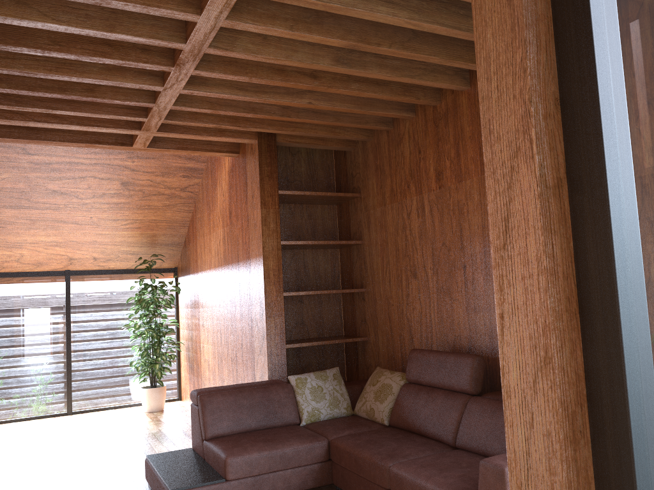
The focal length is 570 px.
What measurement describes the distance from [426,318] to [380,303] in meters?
0.59

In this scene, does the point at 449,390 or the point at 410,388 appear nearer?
the point at 449,390

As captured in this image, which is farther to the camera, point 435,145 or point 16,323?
point 16,323

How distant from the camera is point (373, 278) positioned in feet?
14.2

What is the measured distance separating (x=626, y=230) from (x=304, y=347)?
403 centimetres

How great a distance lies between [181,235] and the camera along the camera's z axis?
247 inches

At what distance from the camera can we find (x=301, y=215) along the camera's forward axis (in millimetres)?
4721

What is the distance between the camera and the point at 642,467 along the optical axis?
70 cm

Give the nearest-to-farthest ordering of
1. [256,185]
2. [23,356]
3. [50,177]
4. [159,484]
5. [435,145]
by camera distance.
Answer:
[159,484], [435,145], [256,185], [50,177], [23,356]

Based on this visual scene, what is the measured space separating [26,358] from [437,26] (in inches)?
217

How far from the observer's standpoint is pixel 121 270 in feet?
21.2

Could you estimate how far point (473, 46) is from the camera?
9.85 ft

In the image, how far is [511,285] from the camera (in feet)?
2.60

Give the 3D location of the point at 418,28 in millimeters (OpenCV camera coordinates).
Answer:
(371, -991, 2549)

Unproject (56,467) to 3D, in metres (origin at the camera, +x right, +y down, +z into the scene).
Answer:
(-2.01, 1.57, 4.07)

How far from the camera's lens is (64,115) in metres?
3.60

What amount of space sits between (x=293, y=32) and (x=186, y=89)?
89cm

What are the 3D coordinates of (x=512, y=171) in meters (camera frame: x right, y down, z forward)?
(0.25, -0.11, 0.79)

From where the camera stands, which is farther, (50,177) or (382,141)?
(50,177)

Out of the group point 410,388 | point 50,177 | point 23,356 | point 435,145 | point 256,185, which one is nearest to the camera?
point 410,388

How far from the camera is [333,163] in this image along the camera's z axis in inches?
193

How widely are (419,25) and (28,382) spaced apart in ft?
18.1

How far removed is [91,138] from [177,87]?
4.35 feet
